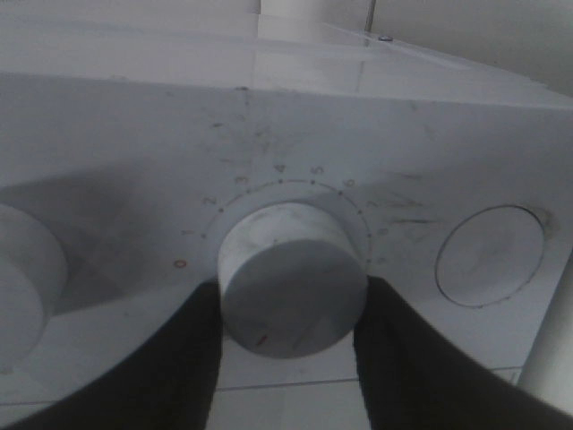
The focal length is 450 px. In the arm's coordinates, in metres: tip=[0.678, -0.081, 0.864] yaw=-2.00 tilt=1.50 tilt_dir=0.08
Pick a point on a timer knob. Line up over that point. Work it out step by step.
Timer knob: at (291, 264)
Going straight down, the gripper lands at: (287, 314)
Gap right in the picture: about 0.024 m
Gap up in the picture: about 0.000 m
Picture right, in the arm's axes = (cos(yaw), sin(yaw)) = (cos(-2.00), sin(-2.00)) = (-0.416, -0.909)
Picture up, in the arm's axes = (-sin(yaw), cos(yaw)) = (0.909, -0.416)
Move = gap right * picture right + gap up * picture up = 0.024 * (-0.416, -0.909) + 0.000 * (0.909, -0.416) = (-0.010, -0.022) m
Goal = tip + move = (0.678, -0.081) + (-0.010, -0.022) = (0.668, -0.103) m
Length of the move = sqrt((-0.010)^2 + (-0.022)^2) = 0.024 m
Lined up before the move (within 0.02 m)? 0.024 >= 0.02, so no
